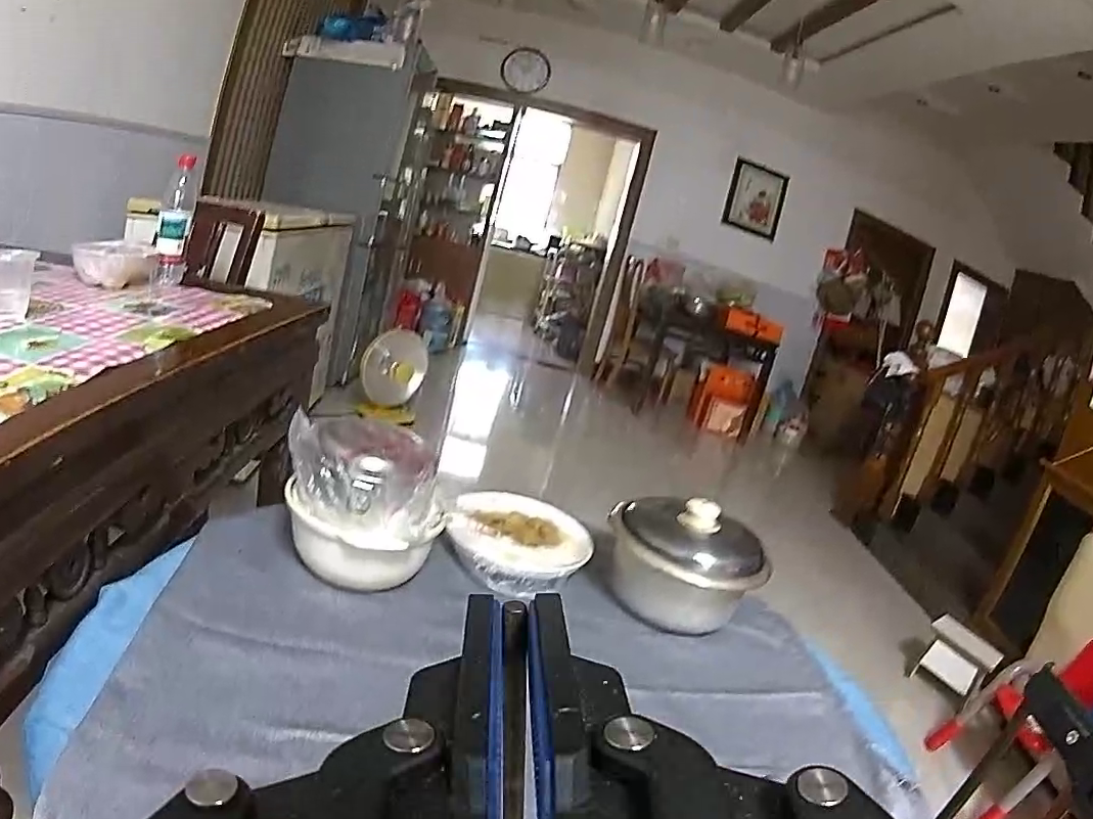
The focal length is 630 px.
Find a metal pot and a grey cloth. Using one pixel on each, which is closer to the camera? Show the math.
Metal pot: at (684, 562), depth ≈ 70.2 cm
Grey cloth: at (252, 665), depth ≈ 51.0 cm
Comparison: 51.0 < 70.2
Closer: grey cloth
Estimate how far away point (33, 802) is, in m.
0.307
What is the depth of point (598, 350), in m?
5.001
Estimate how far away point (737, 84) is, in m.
4.155
